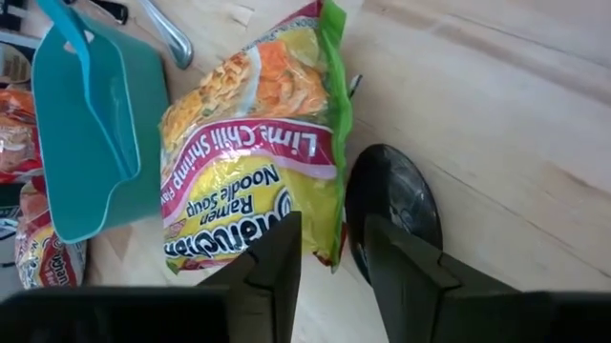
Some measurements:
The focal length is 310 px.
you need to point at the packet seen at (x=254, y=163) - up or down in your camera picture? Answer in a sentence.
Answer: For the jaws to point directly at the packet seen at (x=254, y=163), the camera frame direction is up.
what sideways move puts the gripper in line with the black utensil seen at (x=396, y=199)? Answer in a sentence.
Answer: Measured sideways from the fingers, the position of the black utensil seen at (x=396, y=199) is 3.0 cm right.
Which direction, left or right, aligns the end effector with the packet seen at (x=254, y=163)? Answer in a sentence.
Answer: From the hand's current position, the packet seen at (x=254, y=163) is to the left.
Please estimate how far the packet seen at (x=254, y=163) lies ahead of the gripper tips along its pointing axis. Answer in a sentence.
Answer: Moving straight along its axis, the tool tip reaches the level of the packet seen at (x=254, y=163) after 2.6 cm.
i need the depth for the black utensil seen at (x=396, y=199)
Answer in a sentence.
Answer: By my estimate, the black utensil seen at (x=396, y=199) is 13.8 cm from the camera.
